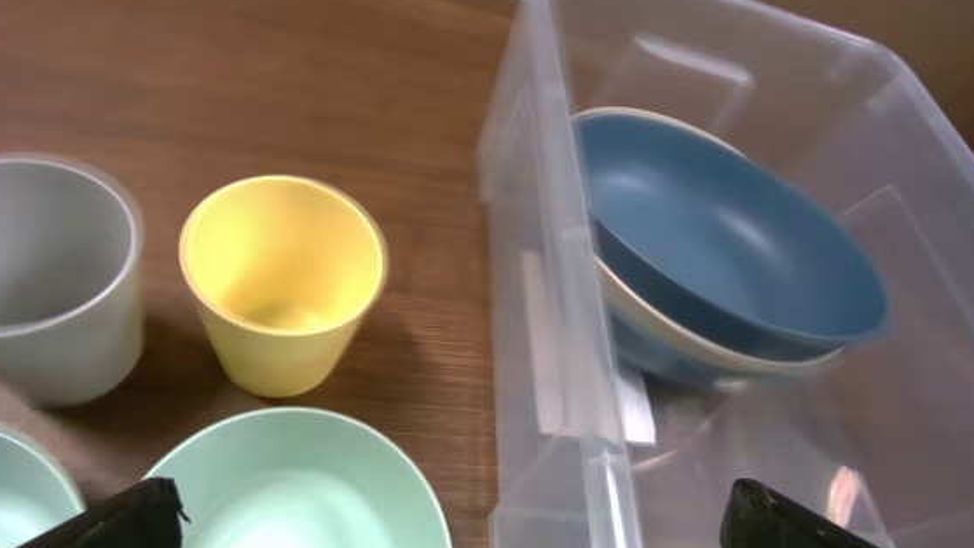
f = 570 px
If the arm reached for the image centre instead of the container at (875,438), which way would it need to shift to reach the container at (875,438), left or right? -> Right
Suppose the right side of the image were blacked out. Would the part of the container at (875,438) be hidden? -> Yes
